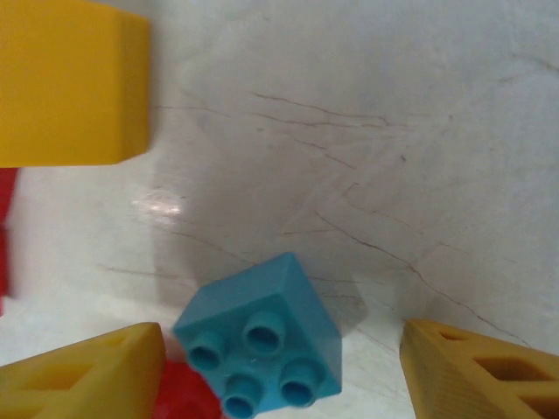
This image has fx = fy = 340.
Need the farther of the point at [107, 211] and the point at [279, 16] from the camera.
The point at [107, 211]
Is it more than 0.03 m from the camera to the yellow lego at [71, 84]? Reply YES or NO.
YES
What's the camera's distance to the tilted blue square lego at [263, 345] (m)?
0.077 m
How far does the camera sit from the point at [256, 339] (m)?
0.077 m
Not the pixel distance, the real one: how far is the point at [279, 16] from the yellow lego at [71, 84] (m)?
0.044 m
how far apart the tilted blue square lego at [263, 345] and the point at [274, 281]
Measure in m.
0.015 m
How far away does the point at [290, 354] sit from the point where this was shot (m)?
0.080 m
